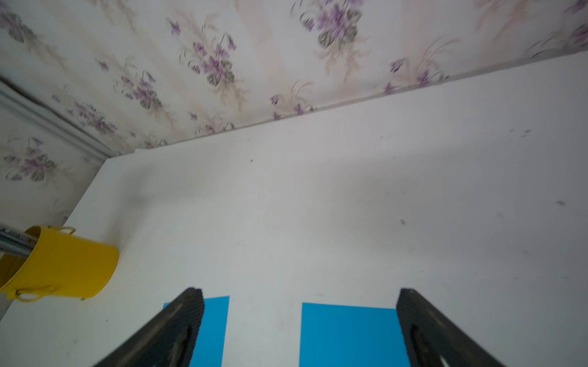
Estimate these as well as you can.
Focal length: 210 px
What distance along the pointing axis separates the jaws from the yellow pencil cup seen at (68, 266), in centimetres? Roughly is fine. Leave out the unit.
17
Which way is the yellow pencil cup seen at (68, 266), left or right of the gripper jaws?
left
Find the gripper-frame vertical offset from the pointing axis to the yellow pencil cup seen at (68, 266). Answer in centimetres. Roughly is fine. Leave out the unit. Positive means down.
17
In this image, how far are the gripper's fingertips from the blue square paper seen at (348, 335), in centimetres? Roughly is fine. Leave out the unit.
16
